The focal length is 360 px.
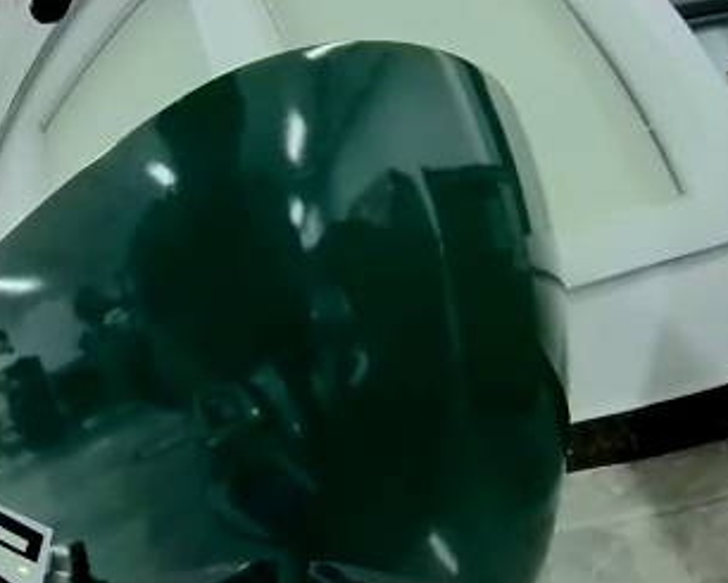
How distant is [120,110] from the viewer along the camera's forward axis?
1.58 meters

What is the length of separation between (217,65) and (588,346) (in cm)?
131.3

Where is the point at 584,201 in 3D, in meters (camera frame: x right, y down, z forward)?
(0.522, -0.232, 0.848)

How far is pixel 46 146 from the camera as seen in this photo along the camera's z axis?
195.0cm

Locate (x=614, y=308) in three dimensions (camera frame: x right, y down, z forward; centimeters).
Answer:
(50.0, 1.0, 68.3)

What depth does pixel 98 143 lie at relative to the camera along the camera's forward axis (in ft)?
5.36

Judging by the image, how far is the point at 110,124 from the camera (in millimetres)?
1601

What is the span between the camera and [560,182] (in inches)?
34.33

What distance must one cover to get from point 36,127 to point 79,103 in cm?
62.0

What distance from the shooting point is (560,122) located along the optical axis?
34.71 inches

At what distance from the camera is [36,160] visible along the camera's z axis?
1900mm

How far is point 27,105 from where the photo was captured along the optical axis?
182.8cm

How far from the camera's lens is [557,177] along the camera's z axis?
874 mm

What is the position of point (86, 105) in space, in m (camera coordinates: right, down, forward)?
(-1.544, -1.220, 1.744)
